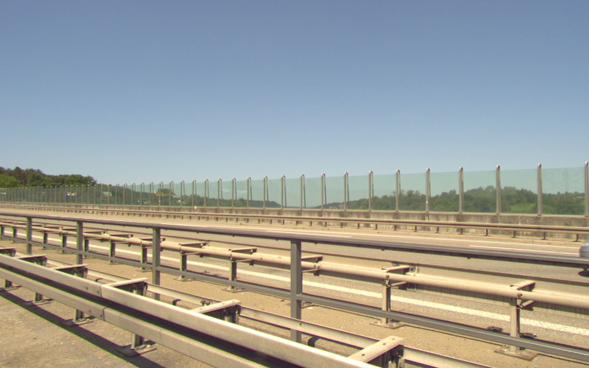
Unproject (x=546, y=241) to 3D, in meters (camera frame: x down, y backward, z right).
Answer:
(2.55, -19.37, 11.37)

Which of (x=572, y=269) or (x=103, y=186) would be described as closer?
(x=572, y=269)

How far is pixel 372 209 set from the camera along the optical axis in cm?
2757

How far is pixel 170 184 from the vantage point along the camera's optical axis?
145 ft

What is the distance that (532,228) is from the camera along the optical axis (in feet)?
65.6

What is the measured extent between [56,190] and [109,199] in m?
17.9

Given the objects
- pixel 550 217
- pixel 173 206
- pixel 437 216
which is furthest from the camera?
pixel 173 206

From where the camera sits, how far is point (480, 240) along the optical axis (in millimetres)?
21035

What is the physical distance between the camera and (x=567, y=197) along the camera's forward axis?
2014 centimetres

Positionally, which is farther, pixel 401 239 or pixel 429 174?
pixel 429 174

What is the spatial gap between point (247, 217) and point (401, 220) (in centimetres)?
1286

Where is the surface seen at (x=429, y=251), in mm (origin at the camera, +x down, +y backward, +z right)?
(2248, -14911, 4639)

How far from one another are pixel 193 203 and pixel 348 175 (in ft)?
59.0

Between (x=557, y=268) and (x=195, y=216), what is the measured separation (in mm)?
32199

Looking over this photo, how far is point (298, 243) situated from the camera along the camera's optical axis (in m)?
17.8

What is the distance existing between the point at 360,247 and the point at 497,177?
10.6 meters

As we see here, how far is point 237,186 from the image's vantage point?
124 ft

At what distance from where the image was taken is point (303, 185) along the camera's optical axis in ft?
105

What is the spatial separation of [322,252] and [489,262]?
193 inches

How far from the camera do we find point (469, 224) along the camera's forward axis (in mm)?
22030

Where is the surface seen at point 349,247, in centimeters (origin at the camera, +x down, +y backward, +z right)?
(224, -1577, 199)

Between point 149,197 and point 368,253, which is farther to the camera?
point 149,197

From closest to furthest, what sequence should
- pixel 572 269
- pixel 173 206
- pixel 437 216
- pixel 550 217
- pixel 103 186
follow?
pixel 572 269 → pixel 550 217 → pixel 437 216 → pixel 173 206 → pixel 103 186
